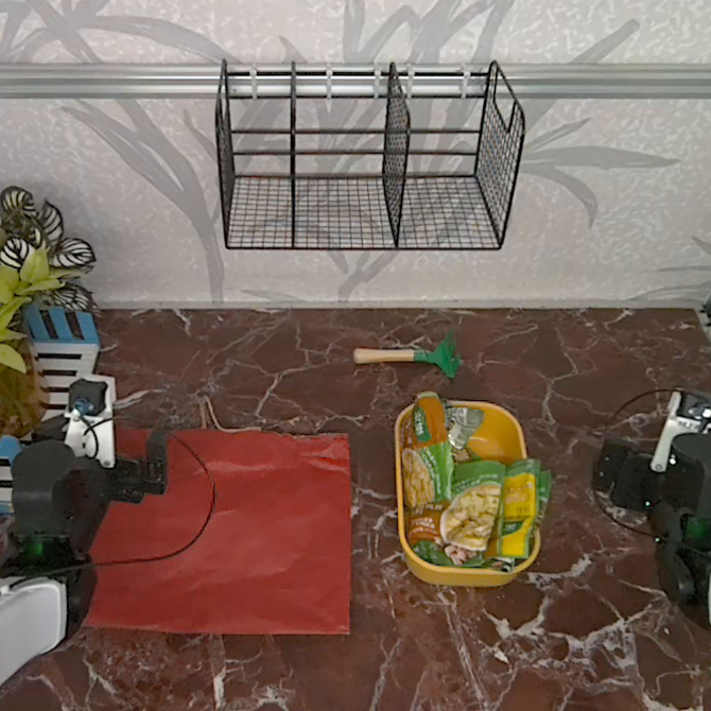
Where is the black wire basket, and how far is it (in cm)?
(310, 156), 106.3 cm
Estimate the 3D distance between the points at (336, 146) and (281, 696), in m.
0.700
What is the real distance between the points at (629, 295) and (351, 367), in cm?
48.9
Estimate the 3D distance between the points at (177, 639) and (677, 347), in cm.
84.4
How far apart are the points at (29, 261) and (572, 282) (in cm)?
82.3
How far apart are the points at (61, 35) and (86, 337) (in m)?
0.421
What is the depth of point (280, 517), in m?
0.962
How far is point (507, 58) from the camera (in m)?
0.970
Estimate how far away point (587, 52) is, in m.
0.971
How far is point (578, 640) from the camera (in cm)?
89.6
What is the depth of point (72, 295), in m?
0.910
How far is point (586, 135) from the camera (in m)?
1.054
